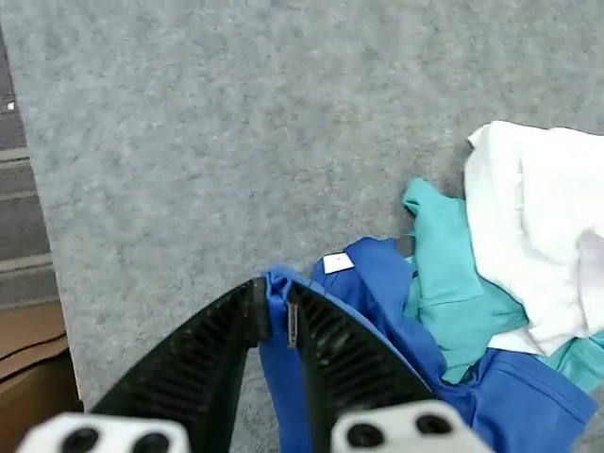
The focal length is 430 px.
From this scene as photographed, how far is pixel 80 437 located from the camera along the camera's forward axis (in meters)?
0.073

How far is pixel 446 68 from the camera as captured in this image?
1.003ft

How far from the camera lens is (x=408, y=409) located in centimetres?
7.7

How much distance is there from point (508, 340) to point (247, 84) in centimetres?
25.2

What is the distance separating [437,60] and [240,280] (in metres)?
0.207

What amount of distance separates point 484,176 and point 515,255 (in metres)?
0.059

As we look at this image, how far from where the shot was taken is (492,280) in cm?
29.2

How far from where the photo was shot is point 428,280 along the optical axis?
0.289m

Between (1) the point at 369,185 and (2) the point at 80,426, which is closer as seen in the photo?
(2) the point at 80,426

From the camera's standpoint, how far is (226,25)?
296 mm

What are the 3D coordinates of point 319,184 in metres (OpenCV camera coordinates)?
(0.020, -0.025, 0.298)

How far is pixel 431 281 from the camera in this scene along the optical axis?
0.946 feet

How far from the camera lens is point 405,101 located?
0.304 m

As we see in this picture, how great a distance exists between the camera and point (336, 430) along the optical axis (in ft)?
0.238

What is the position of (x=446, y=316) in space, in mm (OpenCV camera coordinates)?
(102, 63, 283)

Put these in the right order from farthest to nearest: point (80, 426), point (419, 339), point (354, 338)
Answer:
point (419, 339)
point (354, 338)
point (80, 426)

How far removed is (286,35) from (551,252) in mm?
237

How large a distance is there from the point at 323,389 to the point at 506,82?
297 mm

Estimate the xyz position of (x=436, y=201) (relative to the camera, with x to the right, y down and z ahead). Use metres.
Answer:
(0.102, -0.014, 0.301)

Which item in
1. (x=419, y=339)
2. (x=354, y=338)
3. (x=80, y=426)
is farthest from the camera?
(x=419, y=339)

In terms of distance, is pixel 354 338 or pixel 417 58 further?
pixel 417 58

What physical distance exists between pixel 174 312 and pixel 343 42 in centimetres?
22.0

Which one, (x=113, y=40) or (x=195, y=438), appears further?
(x=113, y=40)
